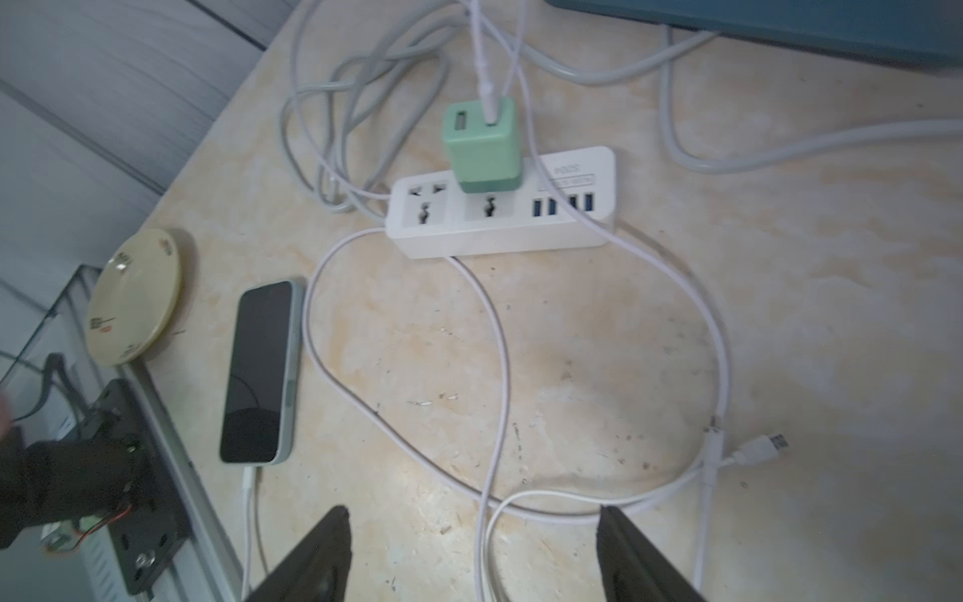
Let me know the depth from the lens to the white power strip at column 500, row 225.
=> 21.9 cm
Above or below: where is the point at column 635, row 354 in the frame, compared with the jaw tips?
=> above
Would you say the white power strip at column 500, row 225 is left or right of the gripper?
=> right
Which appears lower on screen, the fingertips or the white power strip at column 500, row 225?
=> the fingertips
